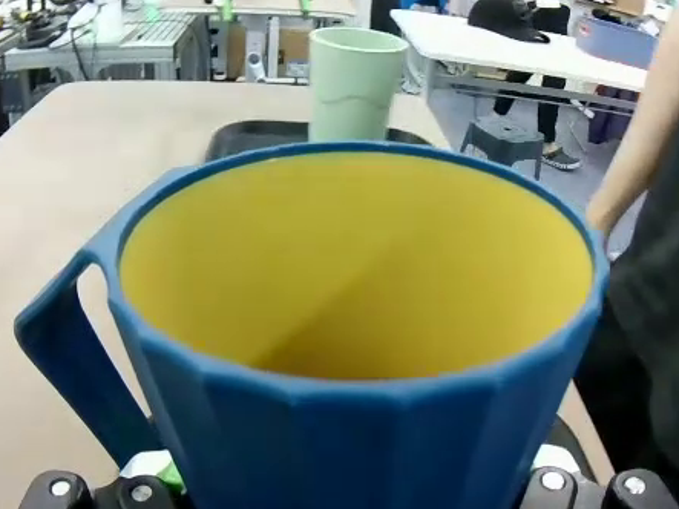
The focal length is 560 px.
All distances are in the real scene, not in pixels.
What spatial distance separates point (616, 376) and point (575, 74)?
99.7 centimetres

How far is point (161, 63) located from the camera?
5.282 feet

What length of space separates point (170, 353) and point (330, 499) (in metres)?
0.03

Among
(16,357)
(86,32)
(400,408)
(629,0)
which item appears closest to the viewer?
(400,408)

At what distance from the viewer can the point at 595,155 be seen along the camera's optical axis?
9.939 feet

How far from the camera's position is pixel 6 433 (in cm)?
29.0

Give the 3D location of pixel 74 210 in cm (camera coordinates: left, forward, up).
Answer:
(26.0, 50.1, 4.1)

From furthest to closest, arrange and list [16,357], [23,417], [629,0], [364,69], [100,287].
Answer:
[629,0] > [364,69] > [100,287] > [16,357] > [23,417]

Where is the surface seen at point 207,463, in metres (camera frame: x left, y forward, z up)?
(0.018, 0.071, -0.029)

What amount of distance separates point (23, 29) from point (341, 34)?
5.738ft

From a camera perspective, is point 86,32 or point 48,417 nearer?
point 48,417

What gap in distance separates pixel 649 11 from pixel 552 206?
180.87 inches

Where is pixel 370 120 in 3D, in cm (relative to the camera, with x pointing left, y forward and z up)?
(-2.7, 49.0, 12.1)

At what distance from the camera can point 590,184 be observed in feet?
8.74

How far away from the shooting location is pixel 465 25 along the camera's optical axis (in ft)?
5.00

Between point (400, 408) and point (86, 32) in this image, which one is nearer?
point (400, 408)

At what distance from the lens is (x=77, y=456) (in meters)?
0.29

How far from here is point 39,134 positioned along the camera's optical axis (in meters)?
0.64

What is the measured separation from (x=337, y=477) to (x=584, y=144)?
3.48 m

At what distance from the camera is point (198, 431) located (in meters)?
0.07

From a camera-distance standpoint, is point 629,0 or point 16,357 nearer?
point 16,357

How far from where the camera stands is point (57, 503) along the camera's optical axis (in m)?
0.08

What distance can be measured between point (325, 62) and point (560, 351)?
0.44 meters
